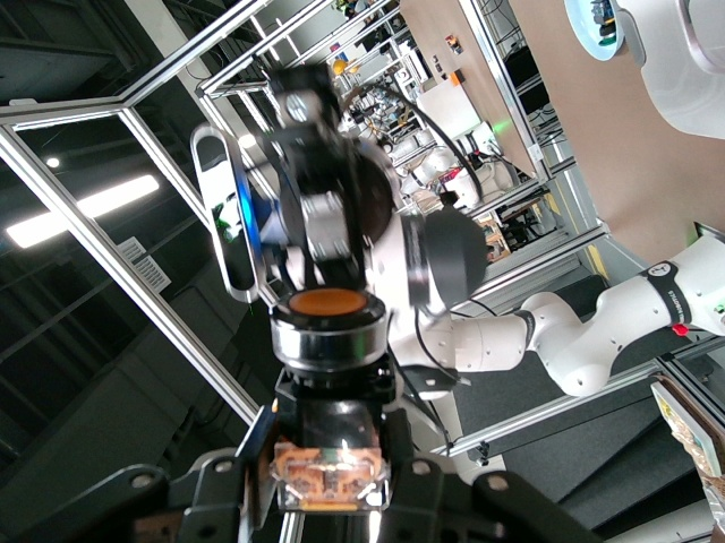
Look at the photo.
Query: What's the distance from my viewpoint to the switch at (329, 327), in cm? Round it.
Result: approx. 13 cm
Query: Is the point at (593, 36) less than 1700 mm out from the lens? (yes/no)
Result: yes
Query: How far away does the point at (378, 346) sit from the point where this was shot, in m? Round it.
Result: approx. 0.14 m
